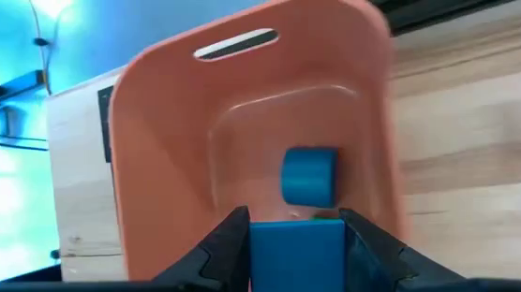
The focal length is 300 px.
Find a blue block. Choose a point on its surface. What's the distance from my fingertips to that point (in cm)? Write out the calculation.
Where the fingertips would meet: pixel (293, 224), depth ≈ 11.0 cm
Blue block: pixel (297, 247), depth ≈ 9.0 cm
Forward = object depth - fingertip depth = 9.0 - 11.0 = -2.0 cm
Right of the fingertips ≈ -0.1 cm
Down from the fingertips ≈ 0.4 cm
Total distance = sqrt(forward^2 + right^2 + down^2) = sqrt((-2.0)^2 + (-0.1)^2 + 0.4^2) = 2.0 cm
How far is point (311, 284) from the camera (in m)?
0.090
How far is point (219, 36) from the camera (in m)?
0.145
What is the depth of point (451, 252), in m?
0.171
